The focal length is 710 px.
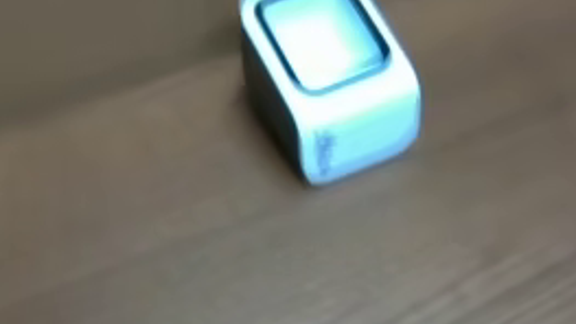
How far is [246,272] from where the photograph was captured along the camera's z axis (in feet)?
1.506

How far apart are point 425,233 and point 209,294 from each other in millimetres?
146

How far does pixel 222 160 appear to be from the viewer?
1.712 ft

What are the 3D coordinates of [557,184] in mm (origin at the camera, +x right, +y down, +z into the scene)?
(173, 17, 514)

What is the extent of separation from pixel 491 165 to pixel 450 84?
0.273ft

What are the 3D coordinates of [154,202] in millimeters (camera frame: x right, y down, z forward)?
(-94, 28, 495)

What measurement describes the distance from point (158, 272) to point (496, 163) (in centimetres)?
24.4

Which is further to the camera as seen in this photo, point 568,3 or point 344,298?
point 568,3

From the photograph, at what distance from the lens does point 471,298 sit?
452mm

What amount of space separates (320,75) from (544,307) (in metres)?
0.194

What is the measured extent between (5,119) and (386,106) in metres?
0.292

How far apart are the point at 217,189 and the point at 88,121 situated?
0.414 ft

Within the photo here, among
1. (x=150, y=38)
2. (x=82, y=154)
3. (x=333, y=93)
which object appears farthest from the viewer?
(x=150, y=38)

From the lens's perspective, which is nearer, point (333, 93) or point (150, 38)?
point (333, 93)

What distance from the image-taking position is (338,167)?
501mm

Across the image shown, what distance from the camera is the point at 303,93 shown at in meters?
0.473

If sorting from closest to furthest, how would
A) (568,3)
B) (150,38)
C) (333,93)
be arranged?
(333,93) < (150,38) < (568,3)

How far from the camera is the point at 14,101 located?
542 mm

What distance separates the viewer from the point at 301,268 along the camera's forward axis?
1.515 feet

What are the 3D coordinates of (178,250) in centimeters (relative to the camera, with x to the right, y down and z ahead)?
(-7.3, 5.9, 46.8)

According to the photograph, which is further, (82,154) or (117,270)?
(82,154)

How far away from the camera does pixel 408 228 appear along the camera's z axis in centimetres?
48.6

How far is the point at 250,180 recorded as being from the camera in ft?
1.675
